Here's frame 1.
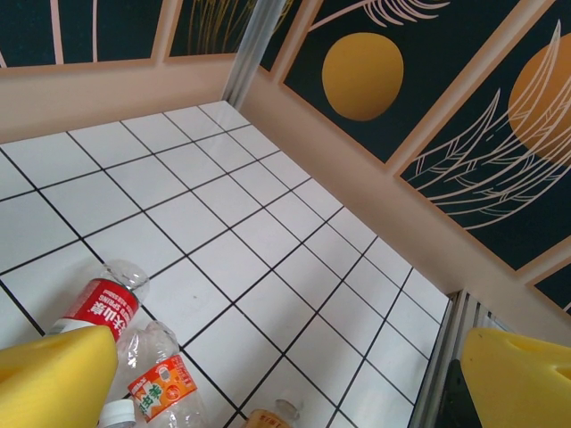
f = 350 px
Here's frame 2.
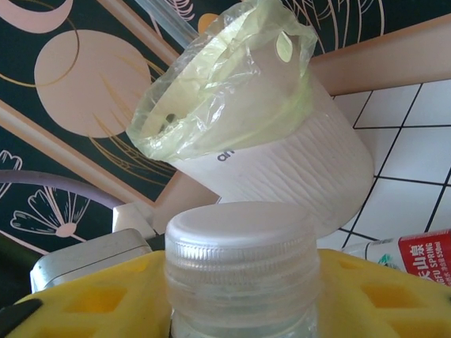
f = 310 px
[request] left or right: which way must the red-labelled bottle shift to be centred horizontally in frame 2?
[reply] left
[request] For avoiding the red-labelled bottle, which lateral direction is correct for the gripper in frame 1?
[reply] right
